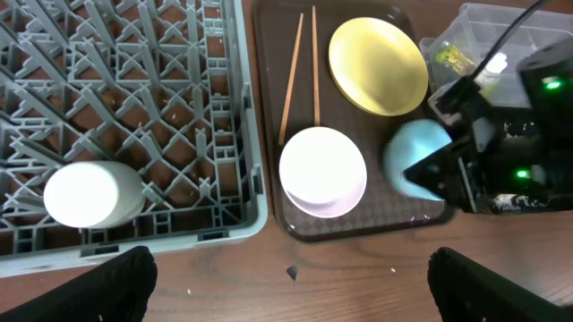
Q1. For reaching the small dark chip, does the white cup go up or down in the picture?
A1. Down

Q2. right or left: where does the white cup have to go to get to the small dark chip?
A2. Right

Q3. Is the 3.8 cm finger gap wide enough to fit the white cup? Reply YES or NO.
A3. NO

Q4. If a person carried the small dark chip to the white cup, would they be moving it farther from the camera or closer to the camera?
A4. Closer

